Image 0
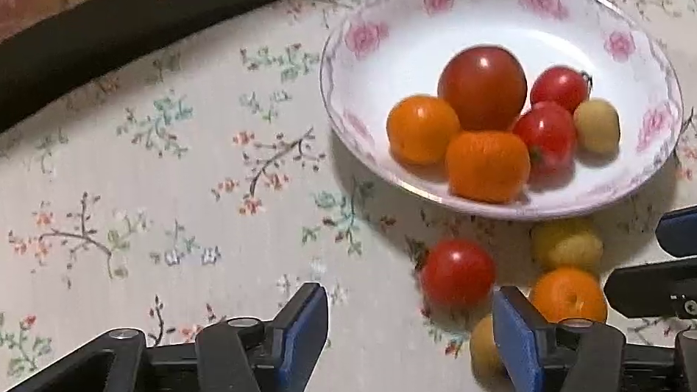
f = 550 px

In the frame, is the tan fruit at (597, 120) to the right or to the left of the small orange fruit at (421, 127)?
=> Right
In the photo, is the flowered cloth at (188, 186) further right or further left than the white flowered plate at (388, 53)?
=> Left
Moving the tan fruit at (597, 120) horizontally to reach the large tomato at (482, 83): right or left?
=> Left
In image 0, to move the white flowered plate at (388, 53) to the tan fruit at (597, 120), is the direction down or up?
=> Down
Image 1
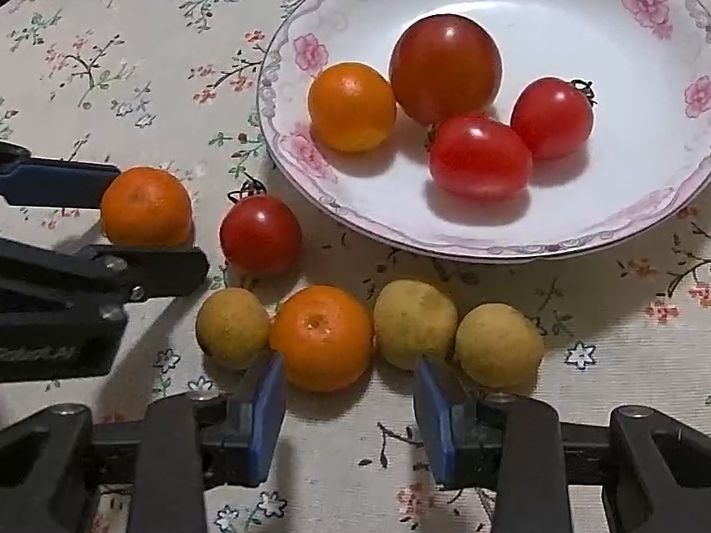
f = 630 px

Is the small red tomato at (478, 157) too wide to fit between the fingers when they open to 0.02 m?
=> Yes
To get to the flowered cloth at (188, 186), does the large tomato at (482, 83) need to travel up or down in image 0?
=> Down
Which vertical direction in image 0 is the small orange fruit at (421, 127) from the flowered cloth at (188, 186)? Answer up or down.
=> Up
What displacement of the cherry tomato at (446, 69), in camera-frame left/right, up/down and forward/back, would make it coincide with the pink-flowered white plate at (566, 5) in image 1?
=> Right by 0.065 m, up by 0.045 m, forward by 0.047 m
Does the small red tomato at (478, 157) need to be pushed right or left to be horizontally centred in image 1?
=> Left
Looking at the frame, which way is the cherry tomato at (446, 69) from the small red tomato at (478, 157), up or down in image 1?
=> Up
